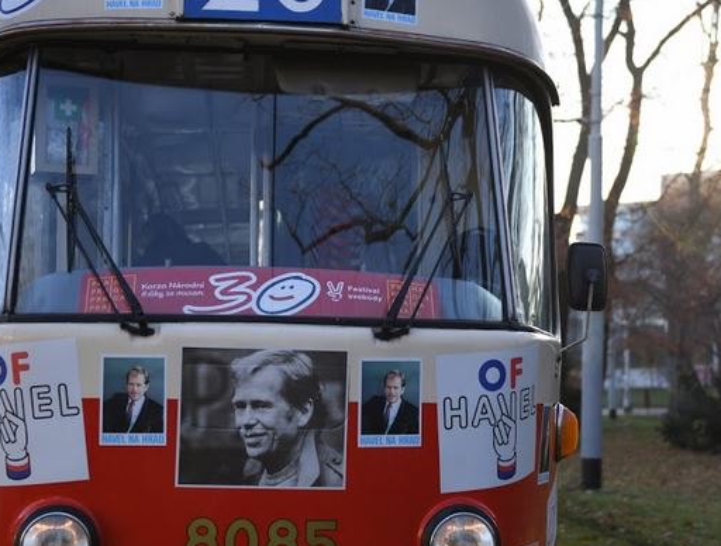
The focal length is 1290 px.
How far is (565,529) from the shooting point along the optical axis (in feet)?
44.0

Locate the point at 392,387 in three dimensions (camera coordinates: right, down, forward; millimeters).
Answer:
(106, 385, 4342)

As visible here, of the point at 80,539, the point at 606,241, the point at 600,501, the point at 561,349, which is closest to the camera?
the point at 80,539

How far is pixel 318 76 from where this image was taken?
474 cm

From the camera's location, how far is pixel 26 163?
4.57 metres

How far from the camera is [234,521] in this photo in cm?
421

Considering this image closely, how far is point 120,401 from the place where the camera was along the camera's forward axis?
4224 mm

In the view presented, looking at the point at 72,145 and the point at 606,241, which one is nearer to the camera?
the point at 72,145

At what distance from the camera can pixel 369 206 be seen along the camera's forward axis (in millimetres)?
4681

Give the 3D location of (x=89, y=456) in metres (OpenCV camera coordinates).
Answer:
(-0.89, 0.60, 4.22)

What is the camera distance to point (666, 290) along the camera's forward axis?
46111mm

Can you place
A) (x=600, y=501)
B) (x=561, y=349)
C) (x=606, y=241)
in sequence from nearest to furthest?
1. (x=561, y=349)
2. (x=600, y=501)
3. (x=606, y=241)

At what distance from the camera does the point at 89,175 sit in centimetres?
458

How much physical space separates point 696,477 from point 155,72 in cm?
1866

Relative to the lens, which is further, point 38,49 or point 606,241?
point 606,241

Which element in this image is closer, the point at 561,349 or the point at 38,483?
the point at 38,483

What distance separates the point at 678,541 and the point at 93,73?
900 centimetres

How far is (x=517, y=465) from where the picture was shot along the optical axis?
4.55 metres

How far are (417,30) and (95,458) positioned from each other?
190 cm

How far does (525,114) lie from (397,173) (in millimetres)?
650

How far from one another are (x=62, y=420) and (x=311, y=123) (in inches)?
54.7

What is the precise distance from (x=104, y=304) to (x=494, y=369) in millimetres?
1360

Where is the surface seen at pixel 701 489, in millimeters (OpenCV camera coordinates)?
(5038, 3193, 19274)
